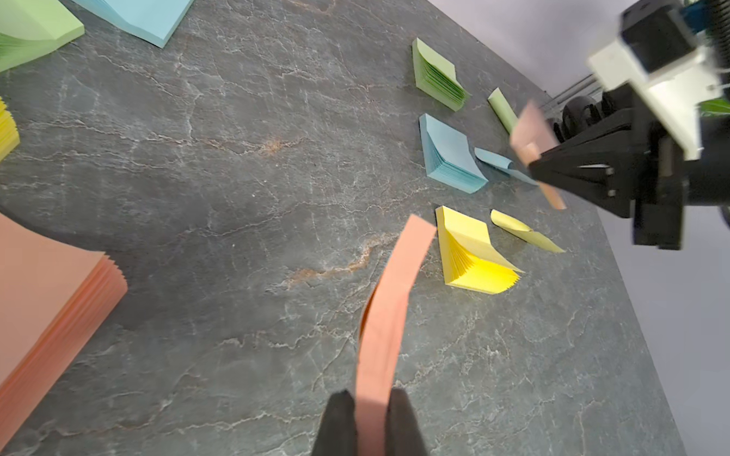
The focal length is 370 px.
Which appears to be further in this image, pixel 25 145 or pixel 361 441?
pixel 25 145

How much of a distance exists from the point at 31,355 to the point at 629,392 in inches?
25.61

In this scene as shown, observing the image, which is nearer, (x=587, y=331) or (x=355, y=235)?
(x=355, y=235)

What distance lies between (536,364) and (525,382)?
0.03 meters

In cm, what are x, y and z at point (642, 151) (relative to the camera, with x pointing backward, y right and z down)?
(-23.3, 17.4, -4.6)

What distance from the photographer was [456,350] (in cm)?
33.9

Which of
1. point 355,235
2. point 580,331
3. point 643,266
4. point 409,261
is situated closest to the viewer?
point 409,261

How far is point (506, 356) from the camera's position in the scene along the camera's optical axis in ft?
1.26

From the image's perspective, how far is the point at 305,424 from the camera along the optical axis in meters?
0.23

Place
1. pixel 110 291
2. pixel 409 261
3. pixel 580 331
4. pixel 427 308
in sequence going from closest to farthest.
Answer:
pixel 409 261 < pixel 110 291 < pixel 427 308 < pixel 580 331

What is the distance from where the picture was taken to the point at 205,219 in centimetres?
23.4

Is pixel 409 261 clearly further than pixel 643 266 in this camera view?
No

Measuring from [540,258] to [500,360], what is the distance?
18.8cm

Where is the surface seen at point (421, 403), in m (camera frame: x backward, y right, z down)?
(-0.294, 0.043, 0.126)

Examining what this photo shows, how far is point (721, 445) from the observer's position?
0.59 m

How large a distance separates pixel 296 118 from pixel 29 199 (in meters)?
0.19

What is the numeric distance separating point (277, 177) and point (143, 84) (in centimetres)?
10.6

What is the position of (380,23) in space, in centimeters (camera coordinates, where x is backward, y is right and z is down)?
(-45.8, 1.9, -24.7)

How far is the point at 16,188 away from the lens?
18.0 centimetres

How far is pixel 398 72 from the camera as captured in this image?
1.463 feet

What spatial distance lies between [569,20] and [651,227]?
0.61 metres

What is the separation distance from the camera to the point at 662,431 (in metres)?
0.55

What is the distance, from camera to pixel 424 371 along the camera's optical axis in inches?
12.10
